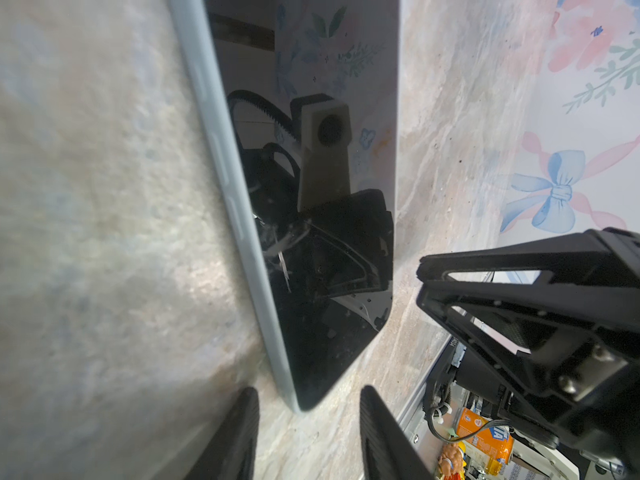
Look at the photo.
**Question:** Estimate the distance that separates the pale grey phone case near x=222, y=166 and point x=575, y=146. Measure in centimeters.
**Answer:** Approx. 66.3 cm.

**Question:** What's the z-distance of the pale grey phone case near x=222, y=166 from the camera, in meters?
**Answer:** Approx. 0.065 m.

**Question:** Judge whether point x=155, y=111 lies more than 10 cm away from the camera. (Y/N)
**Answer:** N.

